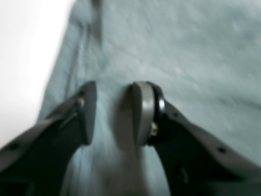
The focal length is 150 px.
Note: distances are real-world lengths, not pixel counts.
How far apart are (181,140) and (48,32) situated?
116mm

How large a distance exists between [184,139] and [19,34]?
0.13m

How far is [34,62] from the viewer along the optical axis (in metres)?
0.11

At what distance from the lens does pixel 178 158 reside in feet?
0.26

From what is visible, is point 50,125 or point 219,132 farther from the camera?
point 219,132

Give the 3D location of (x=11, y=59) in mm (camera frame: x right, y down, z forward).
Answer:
(-90, -29, 107)

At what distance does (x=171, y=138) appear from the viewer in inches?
3.34

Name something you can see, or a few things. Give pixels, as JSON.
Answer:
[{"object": "t-shirt", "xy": [185, 54]}]

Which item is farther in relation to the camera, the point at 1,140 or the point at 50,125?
the point at 1,140

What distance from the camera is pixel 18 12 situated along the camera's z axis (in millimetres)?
106

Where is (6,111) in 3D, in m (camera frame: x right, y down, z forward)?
(-0.097, 0.011, 0.109)

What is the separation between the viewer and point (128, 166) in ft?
0.38

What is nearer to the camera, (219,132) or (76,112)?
(76,112)

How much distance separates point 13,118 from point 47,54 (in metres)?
0.06

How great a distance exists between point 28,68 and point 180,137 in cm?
11.5

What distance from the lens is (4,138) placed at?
110mm

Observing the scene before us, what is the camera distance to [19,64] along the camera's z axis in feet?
0.35

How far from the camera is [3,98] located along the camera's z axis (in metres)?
0.11
